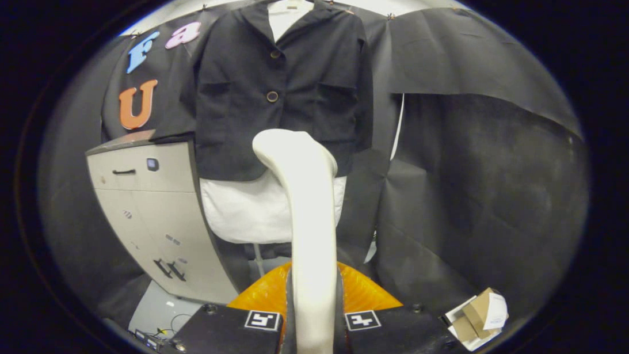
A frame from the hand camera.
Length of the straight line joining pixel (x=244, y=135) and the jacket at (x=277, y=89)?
approx. 0.124 m
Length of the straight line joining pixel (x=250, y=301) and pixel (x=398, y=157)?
approx. 1.019 m
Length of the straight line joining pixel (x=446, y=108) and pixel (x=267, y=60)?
approx. 0.715 m
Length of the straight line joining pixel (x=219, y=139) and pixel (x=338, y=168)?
approx. 0.256 m
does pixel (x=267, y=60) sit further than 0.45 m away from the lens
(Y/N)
N
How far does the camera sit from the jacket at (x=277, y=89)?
approx. 0.326 m
